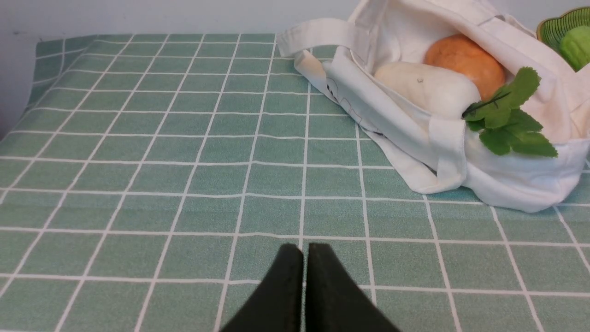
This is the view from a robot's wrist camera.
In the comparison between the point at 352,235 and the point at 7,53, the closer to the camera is the point at 352,235.
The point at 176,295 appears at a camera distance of two hundred fifty-eight millimetres.
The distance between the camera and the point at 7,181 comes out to three hundred thirty millimetres.
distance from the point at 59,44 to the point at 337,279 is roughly five hundred thirty-six millimetres
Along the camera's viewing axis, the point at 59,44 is five hundred five millimetres out.
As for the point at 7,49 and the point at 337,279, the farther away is the point at 7,49.
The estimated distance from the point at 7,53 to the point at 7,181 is two hundred ninety-nine millimetres.
